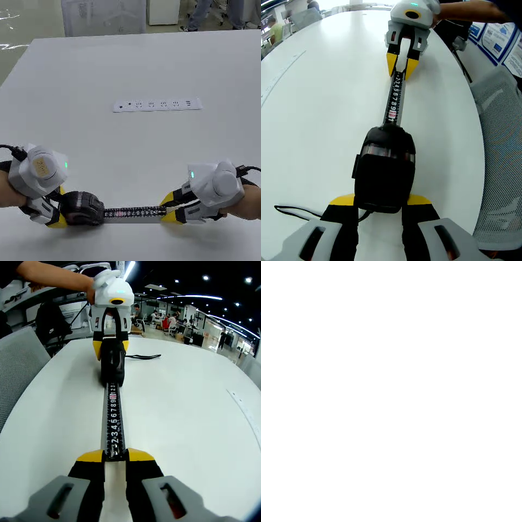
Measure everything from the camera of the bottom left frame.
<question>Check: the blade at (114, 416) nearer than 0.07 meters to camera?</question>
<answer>No</answer>
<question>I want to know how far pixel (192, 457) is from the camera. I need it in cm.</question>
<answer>13.1 centimeters</answer>
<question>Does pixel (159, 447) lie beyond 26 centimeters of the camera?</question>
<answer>No</answer>
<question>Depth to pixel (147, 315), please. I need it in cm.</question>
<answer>464.9 centimeters</answer>
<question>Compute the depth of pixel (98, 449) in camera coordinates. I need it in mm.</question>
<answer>132 millimeters</answer>
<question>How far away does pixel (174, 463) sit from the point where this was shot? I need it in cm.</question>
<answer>12.5 centimeters</answer>
